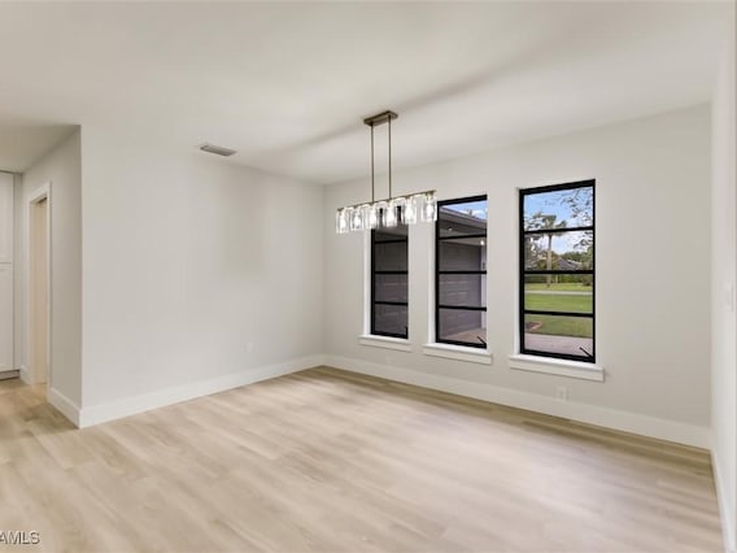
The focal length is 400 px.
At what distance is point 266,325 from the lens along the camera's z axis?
5.15 metres

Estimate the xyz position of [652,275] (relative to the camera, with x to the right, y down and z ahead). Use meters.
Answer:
(2.33, 0.00, 3.30)

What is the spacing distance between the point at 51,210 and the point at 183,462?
3.08m

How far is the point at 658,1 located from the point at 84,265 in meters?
4.40

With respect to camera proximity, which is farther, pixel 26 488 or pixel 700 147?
pixel 700 147

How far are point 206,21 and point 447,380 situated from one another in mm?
3922

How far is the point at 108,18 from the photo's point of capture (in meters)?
2.03

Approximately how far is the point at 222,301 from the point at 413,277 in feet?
7.49

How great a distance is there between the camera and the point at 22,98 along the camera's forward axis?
2885 mm

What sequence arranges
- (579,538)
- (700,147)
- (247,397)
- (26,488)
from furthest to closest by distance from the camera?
(247,397), (700,147), (26,488), (579,538)

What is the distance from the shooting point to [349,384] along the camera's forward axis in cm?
483

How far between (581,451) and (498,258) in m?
1.89

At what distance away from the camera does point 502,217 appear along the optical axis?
4.14 m

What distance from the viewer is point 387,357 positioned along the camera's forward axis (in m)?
5.14

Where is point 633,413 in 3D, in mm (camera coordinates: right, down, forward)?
(2220, 1147, 3366)

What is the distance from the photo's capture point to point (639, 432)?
10.9ft

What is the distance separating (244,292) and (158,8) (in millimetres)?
3345

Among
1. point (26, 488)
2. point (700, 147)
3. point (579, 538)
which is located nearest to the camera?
point (579, 538)

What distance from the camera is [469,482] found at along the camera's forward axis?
8.44 feet

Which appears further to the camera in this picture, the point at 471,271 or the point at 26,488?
the point at 471,271

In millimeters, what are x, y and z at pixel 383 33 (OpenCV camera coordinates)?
(80, -1325, 2177)

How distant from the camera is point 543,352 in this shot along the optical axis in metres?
4.03

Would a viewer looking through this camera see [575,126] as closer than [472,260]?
Yes
